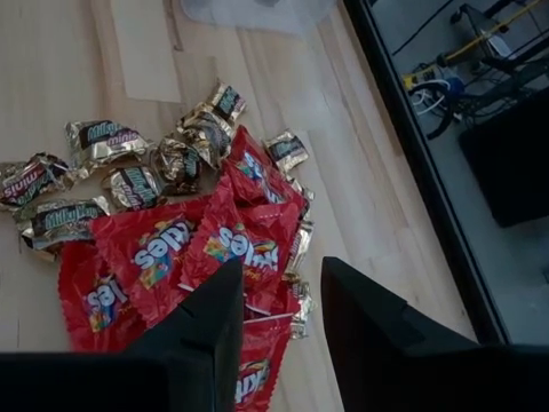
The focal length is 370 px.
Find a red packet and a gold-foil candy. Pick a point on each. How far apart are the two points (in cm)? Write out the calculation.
Red packet: at (104, 324), depth: about 18.9 cm
Gold-foil candy: at (129, 183), depth: about 22.8 cm
Difference in the image plane: about 7.4 cm
Depth difference = 22.8 - 18.9 = 3.9 cm
Straight-line distance = sqrt(difference in the image plane^2 + depth difference^2) = sqrt(7.4^2 + 3.9^2) = 8.4 cm
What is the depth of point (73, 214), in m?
0.203
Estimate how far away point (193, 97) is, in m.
0.293
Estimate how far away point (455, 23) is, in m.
2.870
